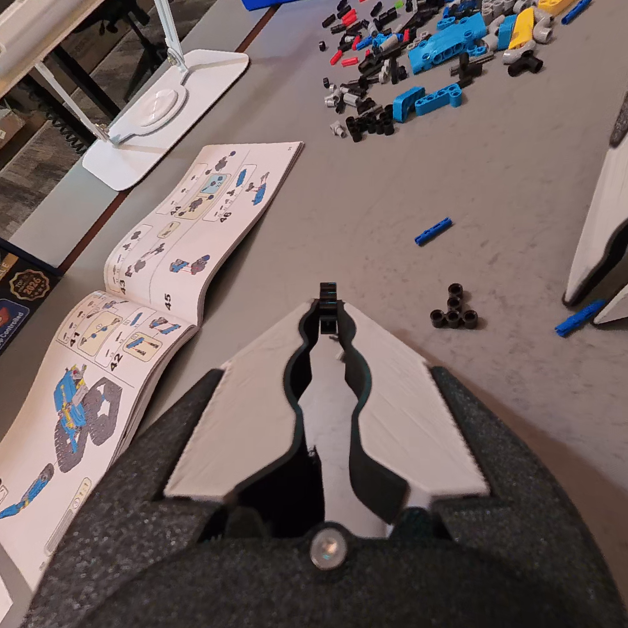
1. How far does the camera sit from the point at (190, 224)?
roughly 298 millimetres
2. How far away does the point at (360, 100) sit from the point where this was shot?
roughly 291 millimetres
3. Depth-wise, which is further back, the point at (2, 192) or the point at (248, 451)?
the point at (2, 192)
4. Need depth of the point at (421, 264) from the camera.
roughly 198 millimetres
